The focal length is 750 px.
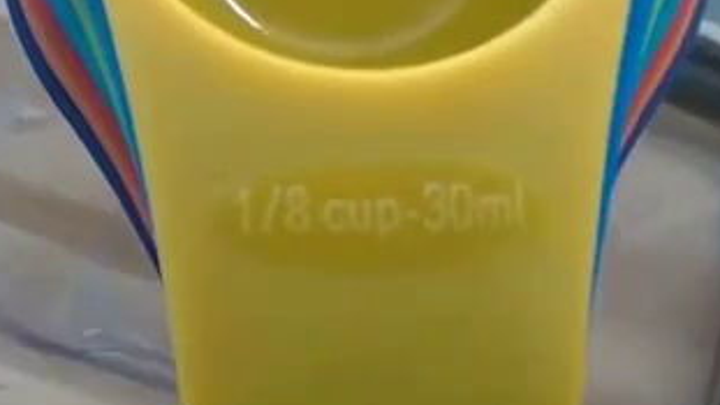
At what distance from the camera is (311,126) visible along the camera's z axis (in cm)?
5.7

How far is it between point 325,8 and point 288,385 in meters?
0.031

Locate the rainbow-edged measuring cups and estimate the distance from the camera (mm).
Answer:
[390, 214], 58 mm

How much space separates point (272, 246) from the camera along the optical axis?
58 mm

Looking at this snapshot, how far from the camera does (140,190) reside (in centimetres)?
6.5

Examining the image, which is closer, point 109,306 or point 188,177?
point 188,177

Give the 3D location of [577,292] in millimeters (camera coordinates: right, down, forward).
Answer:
(17, 7, 62)

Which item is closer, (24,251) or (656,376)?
(24,251)

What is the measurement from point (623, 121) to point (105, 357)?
0.220 meters

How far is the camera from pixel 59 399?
24.2 centimetres

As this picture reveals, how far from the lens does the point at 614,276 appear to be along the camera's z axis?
11.72 inches

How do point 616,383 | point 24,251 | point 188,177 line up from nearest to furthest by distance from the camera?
point 188,177
point 24,251
point 616,383

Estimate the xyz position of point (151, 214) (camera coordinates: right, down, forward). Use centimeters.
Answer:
(-1.8, 0.1, 6.4)

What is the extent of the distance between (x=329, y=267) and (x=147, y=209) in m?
0.018

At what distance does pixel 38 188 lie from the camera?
0.261 m

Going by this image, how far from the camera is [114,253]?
260 millimetres

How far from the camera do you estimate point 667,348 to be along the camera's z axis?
0.293m
